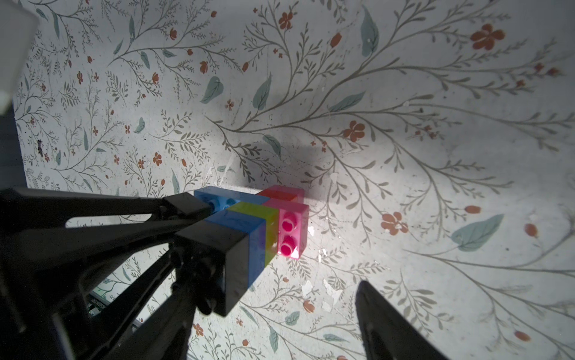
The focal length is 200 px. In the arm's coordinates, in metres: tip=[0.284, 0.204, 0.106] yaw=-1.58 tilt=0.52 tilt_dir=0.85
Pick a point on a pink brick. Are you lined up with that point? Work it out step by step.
Pink brick: at (294, 211)
Spot straight below the gripper: (323, 221)
Gap right in the image: about -0.009 m
Gap up in the image: about 0.023 m
Image right, in the arm's axes = (cos(yaw), sin(yaw)) = (cos(-1.58), sin(-1.58)) = (-0.009, -1.000)
Image up, in the arm's axes = (-sin(yaw), cos(yaw)) = (1.000, -0.009)
Move = gap right * image right + gap up * image up = -0.009 * (-0.009, -1.000) + 0.023 * (1.000, -0.009) = (0.023, 0.009) m
Target = tip + move = (0.284, 0.204) + (0.023, 0.009) = (0.307, 0.213) m
Length of the move = sqrt(0.023^2 + 0.009^2) = 0.025 m
Lined up (within 0.02 m)? 0.025 >= 0.02, so no
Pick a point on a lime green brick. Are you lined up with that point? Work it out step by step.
Lime green brick: at (262, 211)
Spot straight below the gripper: (323, 221)
Gap right in the image: about -0.025 m
Gap up in the image: about 0.025 m
Image right, in the arm's axes = (cos(yaw), sin(yaw)) = (cos(-1.58), sin(-1.58)) = (-0.009, -1.000)
Image up, in the arm's axes = (-sin(yaw), cos(yaw)) = (1.000, -0.009)
Move = gap right * image right + gap up * image up = -0.025 * (-0.009, -1.000) + 0.025 * (1.000, -0.009) = (0.025, 0.025) m
Target = tip + move = (0.284, 0.204) + (0.025, 0.025) = (0.309, 0.229) m
Length of the move = sqrt(0.025^2 + 0.025^2) = 0.035 m
Lined up (within 0.02 m)? 0.035 >= 0.02, so no
